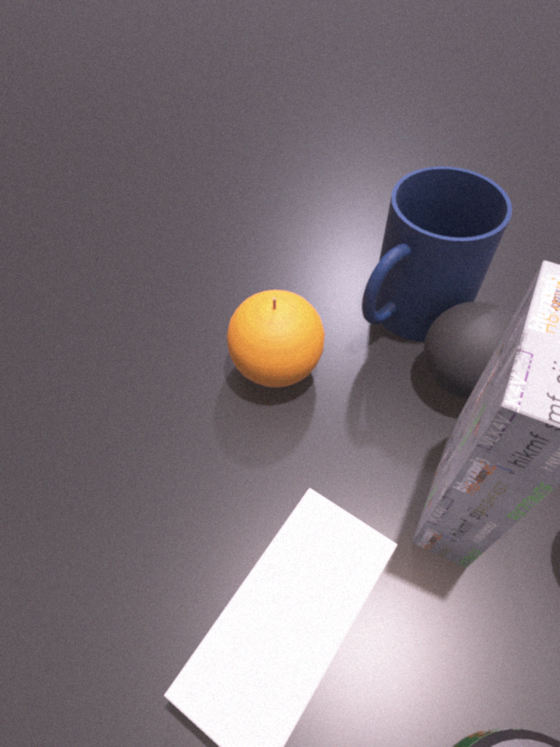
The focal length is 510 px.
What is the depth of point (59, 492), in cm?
35.6
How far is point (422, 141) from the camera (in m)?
0.59
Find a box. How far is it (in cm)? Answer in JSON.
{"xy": [502, 435], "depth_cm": 20.4}
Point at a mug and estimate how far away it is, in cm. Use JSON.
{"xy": [432, 257], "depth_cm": 35.3}
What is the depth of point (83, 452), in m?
0.37
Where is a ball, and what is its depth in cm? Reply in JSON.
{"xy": [464, 344], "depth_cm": 34.4}
